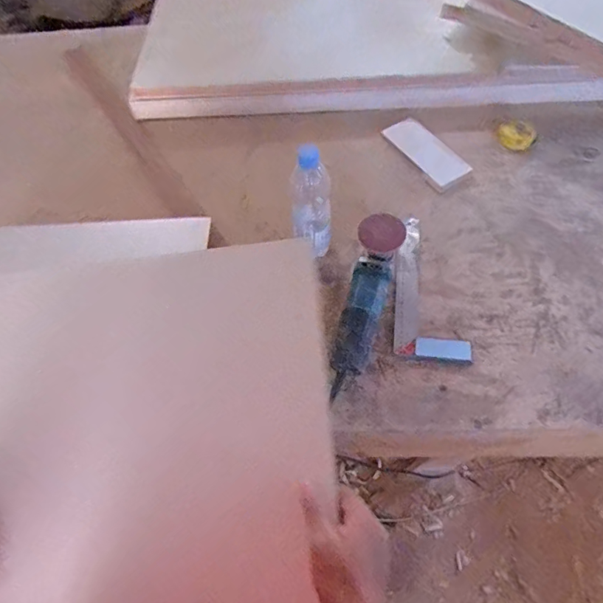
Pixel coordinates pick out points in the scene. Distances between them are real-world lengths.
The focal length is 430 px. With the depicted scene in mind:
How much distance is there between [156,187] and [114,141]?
223mm

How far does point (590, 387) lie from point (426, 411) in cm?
26.9

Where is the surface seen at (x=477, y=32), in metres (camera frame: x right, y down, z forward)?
(0.380, -0.579, 0.937)

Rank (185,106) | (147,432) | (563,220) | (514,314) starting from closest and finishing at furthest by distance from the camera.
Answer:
(147,432) → (514,314) → (563,220) → (185,106)

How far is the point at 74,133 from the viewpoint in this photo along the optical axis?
3.629ft

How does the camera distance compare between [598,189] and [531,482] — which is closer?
[598,189]

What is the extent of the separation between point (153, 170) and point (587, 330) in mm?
977

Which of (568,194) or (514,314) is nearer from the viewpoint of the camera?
(514,314)

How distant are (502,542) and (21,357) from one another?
4.448 ft

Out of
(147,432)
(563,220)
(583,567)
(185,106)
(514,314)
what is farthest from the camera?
(583,567)

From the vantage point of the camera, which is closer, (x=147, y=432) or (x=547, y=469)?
(x=147, y=432)

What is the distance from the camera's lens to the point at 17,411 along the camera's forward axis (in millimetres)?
691

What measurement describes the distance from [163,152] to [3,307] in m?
0.496

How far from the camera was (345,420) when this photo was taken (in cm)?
68.3

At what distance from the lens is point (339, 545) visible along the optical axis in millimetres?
411

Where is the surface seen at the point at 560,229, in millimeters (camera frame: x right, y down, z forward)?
(500, -139, 839)

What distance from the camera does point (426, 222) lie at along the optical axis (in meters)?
0.870

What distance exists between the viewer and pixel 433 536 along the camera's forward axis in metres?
1.325

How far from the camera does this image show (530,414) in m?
0.670

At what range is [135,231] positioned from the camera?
2.686 feet

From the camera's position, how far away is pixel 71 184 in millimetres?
1220

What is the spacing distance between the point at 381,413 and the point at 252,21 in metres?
0.944

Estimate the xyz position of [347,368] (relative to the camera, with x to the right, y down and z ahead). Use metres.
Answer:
(0.072, 0.105, 0.678)
